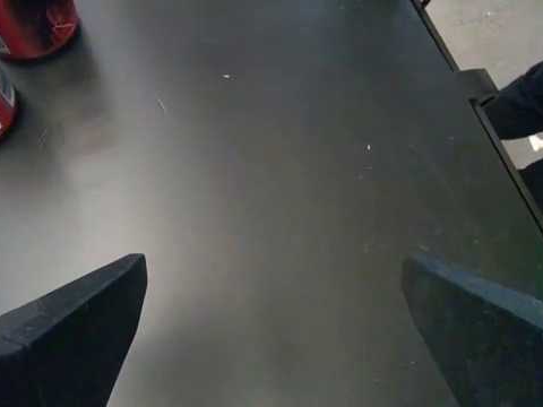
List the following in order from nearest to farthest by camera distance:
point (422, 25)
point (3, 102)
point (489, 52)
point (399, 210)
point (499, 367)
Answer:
point (499, 367), point (3, 102), point (399, 210), point (422, 25), point (489, 52)

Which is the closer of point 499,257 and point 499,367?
point 499,367

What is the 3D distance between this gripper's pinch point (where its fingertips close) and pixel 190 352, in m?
0.115

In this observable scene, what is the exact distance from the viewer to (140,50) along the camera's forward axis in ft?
0.821

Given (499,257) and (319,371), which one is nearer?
(319,371)

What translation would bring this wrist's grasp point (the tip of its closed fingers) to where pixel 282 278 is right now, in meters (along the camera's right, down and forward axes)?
(0.003, 0.024, 0.109)

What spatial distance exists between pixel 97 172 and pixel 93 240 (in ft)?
0.139

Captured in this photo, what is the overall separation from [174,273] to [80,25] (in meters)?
0.186

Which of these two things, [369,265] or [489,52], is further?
[489,52]

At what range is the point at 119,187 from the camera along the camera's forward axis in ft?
0.712

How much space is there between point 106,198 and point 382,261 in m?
0.174

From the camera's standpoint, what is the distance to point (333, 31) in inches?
11.37

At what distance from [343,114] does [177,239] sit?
0.145m

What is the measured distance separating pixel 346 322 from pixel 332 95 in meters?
0.157

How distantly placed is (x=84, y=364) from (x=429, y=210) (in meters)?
0.233

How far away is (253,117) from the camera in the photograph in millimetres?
250

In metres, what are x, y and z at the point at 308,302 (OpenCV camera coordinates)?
(0.021, 0.058, 0.217)

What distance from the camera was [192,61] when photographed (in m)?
0.255

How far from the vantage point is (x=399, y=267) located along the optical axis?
0.773ft

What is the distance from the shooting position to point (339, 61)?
28.0 centimetres

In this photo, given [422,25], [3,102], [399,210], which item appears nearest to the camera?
[3,102]

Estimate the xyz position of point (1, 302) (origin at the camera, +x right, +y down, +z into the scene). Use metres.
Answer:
(-0.144, 0.053, 0.185)

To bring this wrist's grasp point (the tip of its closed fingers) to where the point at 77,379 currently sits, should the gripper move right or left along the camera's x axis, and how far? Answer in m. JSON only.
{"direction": "left", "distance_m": 0.042}

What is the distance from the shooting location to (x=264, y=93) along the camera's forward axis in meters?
0.258

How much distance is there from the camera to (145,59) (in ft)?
0.816

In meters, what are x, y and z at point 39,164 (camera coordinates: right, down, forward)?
(-0.140, -0.024, 0.212)

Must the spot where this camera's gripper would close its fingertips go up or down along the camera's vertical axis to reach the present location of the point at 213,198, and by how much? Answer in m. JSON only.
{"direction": "up", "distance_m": 0.023}
